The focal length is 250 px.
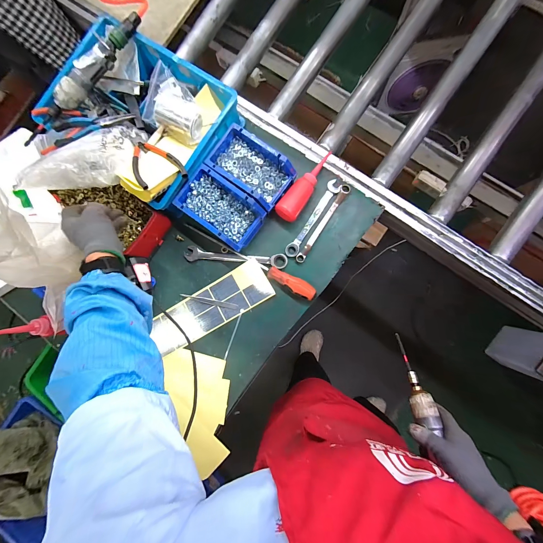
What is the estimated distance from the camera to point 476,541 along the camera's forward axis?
176 mm

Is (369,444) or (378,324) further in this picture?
(378,324)

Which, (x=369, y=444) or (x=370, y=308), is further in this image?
(x=370, y=308)

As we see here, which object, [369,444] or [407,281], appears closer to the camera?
[369,444]

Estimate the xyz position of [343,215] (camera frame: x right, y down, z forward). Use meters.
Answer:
(0.153, -0.119, 0.533)

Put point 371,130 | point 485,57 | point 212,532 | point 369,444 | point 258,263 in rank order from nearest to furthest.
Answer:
point 212,532 → point 369,444 → point 258,263 → point 371,130 → point 485,57

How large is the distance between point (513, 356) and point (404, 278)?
1.777 ft

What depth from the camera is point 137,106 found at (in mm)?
534

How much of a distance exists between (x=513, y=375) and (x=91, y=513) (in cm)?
163.7

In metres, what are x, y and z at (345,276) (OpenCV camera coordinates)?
(0.346, 0.024, 1.161)

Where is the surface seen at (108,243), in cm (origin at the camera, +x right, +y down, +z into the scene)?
(-26.8, -4.6, 41.1)

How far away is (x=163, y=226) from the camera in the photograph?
55.1 centimetres

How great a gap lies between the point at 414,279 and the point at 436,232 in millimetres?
730

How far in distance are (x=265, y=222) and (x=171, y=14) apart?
612mm

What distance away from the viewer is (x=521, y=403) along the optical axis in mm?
1170

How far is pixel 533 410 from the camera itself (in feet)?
3.73

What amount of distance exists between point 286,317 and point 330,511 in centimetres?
34.4

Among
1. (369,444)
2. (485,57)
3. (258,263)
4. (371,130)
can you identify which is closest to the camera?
(369,444)

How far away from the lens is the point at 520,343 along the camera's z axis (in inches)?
41.80

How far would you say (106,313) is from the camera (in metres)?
0.31

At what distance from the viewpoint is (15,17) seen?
0.64 metres

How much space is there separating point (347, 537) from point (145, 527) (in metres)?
0.14

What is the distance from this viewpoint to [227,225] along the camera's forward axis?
0.53 m
